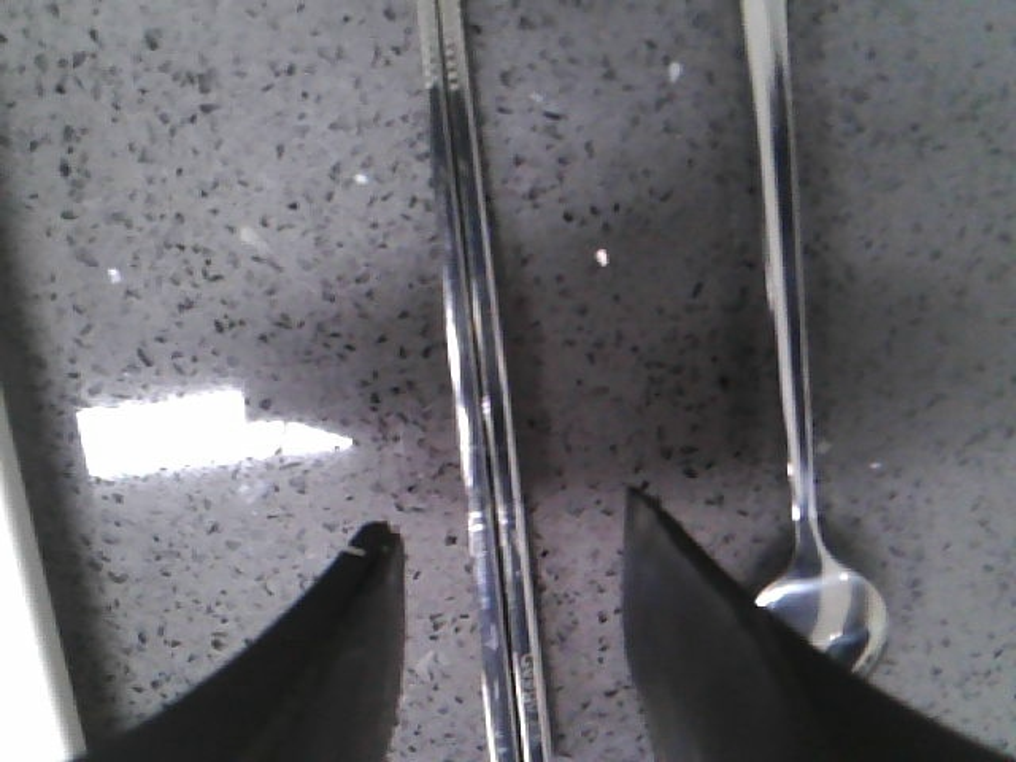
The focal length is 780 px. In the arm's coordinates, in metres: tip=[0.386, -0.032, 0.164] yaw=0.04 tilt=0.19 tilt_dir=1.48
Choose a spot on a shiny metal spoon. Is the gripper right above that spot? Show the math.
Shiny metal spoon: pixel (819, 596)
Spot straight below the gripper: (514, 474)
Offset right in the picture ~ 0.066 m
Offset up in the picture ~ -0.029 m
Picture right, in the arm's axes = (cos(yaw), sin(yaw)) = (cos(0.04), sin(0.04)) = (0.999, 0.040)
Picture up, in the arm's axes = (-sin(yaw), cos(yaw)) = (-0.040, 0.999)
Move = offset right * picture right + offset up * picture up = 0.066 * (0.999, 0.040) + (-0.029) * (-0.040, 0.999) = (0.067, -0.026) m
New position = tip + move = (0.386, -0.032) + (0.067, -0.026) = (0.453, -0.058) m
Length of the move = sqrt(0.067**2 + (-0.026)**2) = 0.072 m
Lined up (within 0.02 m)? 0.072 >= 0.02, so no
